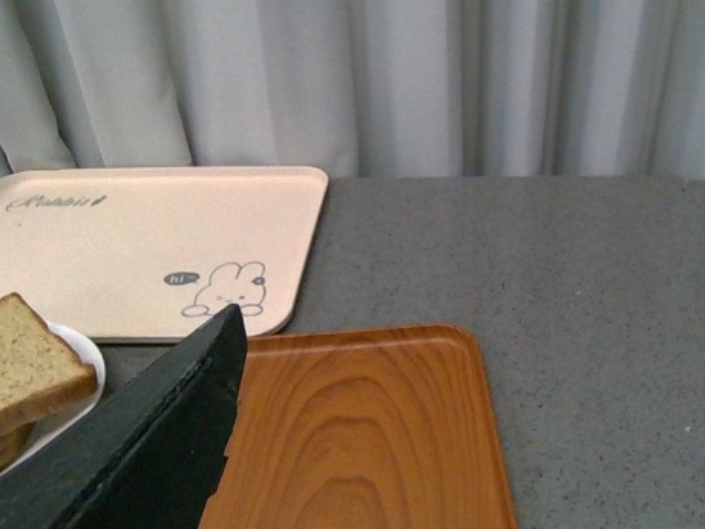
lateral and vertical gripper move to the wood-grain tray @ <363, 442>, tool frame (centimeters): left: 6, then down: 28
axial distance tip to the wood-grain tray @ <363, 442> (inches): 7
